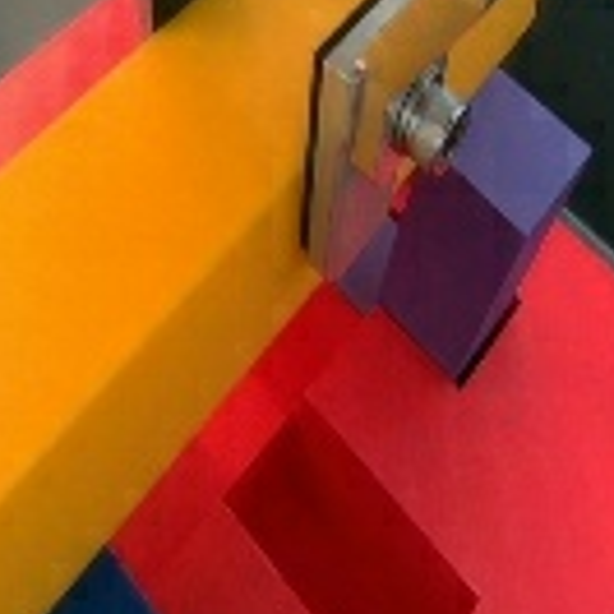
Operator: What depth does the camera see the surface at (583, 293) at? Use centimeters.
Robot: 23.9 cm
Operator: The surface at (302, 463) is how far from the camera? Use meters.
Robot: 0.232 m
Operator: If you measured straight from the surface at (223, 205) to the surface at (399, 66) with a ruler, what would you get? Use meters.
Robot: 0.032 m
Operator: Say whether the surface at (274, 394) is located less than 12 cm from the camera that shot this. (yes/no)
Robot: no
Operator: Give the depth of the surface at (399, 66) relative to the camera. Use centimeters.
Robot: 10.7 cm
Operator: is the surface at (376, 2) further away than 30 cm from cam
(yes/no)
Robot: no
